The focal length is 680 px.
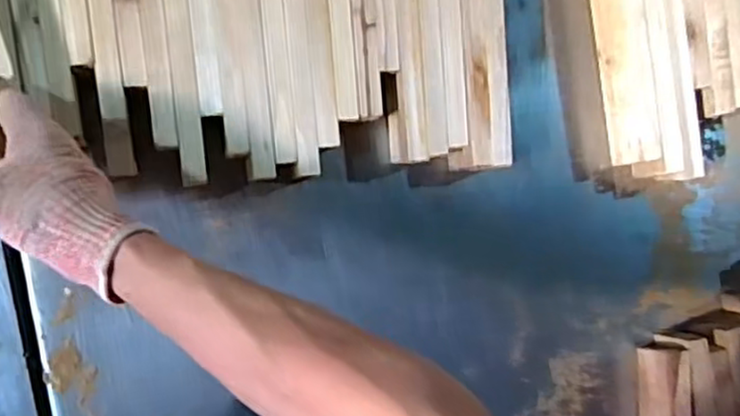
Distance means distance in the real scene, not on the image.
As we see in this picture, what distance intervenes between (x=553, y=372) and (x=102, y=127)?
17.92 inches

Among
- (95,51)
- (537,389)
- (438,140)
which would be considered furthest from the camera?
(537,389)

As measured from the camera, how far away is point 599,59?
65.2 cm

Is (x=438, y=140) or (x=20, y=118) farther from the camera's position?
(x=438, y=140)

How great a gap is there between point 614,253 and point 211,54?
410mm

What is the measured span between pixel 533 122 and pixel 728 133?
20.4 centimetres

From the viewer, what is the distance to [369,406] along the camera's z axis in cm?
35.6

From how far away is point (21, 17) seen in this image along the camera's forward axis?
0.500 m

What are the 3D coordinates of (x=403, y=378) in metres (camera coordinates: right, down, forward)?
(0.017, 0.091, 0.363)

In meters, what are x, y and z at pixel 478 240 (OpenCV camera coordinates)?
(0.098, 0.031, 0.634)

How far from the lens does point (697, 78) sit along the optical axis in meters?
0.622

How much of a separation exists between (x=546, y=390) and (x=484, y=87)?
0.945 ft

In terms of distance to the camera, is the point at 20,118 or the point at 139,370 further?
the point at 139,370

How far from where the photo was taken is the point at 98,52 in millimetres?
514

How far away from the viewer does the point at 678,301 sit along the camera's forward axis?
2.176 ft

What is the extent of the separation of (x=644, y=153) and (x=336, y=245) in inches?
11.01

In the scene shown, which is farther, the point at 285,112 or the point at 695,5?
the point at 695,5

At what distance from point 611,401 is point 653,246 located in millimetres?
153

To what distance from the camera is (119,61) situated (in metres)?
0.518

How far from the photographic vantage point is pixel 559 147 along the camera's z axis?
2.106 feet

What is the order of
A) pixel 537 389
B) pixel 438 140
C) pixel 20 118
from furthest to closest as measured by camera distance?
pixel 537 389 → pixel 438 140 → pixel 20 118

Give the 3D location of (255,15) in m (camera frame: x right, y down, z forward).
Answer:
(-0.090, -0.149, 0.541)

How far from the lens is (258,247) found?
587 millimetres
